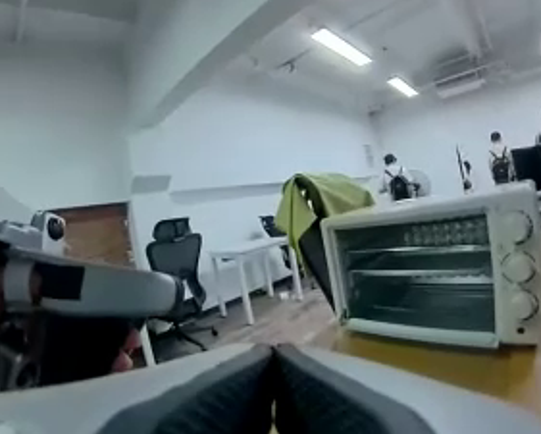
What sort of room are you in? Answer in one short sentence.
It's a large, white-walled indoor space like an office or lab, with a wood-look floor.
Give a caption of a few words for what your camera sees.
Gripper near a white toaster oven
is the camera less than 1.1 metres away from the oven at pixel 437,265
Yes.
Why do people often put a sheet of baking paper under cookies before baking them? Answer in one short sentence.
It keeps the cookies from sticking and makes the tray easier to clean.
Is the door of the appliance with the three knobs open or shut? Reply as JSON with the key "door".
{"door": "shut"}
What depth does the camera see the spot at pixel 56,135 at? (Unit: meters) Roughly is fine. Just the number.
2.3
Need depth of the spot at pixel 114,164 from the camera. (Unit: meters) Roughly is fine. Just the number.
2.7
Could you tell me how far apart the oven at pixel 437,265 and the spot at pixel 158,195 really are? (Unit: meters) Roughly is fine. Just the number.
2.8
